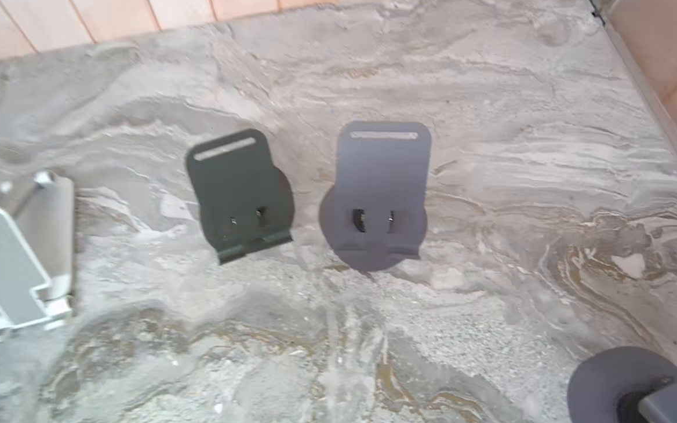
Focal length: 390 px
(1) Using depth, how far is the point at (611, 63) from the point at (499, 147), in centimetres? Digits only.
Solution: 13.8
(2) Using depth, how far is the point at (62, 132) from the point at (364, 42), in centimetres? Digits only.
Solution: 31.9
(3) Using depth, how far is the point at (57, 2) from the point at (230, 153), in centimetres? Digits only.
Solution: 30.2
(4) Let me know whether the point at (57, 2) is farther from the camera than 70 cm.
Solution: No.
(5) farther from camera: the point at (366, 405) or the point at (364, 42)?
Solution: point at (364, 42)
